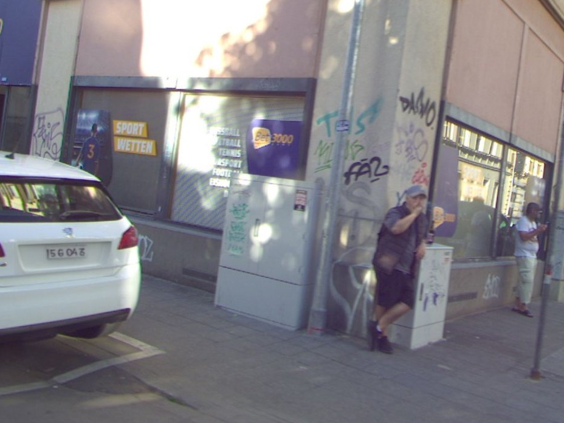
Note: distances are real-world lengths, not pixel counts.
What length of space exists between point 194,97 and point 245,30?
122 cm

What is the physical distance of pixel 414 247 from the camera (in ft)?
19.2

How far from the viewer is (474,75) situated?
7.52 metres

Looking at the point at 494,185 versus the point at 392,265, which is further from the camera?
the point at 494,185

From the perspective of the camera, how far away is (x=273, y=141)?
7.32 m

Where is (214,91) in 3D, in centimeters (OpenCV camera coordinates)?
(-84, -150, 793)

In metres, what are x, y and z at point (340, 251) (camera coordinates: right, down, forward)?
(0.65, 0.42, 6.52)

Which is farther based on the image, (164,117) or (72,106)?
(72,106)

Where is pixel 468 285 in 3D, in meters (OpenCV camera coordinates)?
(2.56, 0.99, 7.99)

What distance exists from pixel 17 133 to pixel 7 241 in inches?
317

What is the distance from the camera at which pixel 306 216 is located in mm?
6249

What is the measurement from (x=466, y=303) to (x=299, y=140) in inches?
126

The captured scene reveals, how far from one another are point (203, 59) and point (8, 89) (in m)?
4.86

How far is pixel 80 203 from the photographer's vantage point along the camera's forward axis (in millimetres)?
4687

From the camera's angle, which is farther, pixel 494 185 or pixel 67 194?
pixel 494 185

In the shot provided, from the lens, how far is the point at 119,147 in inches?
360

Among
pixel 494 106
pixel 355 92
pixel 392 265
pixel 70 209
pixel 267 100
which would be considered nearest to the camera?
pixel 70 209

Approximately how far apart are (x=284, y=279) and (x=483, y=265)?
3.46m

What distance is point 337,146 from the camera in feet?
20.2

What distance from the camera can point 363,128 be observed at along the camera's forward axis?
21.1ft

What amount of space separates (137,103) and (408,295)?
509cm

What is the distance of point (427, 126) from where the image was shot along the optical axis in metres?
6.72

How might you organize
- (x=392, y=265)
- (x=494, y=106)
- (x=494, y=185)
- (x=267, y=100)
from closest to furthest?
(x=392, y=265)
(x=267, y=100)
(x=494, y=106)
(x=494, y=185)
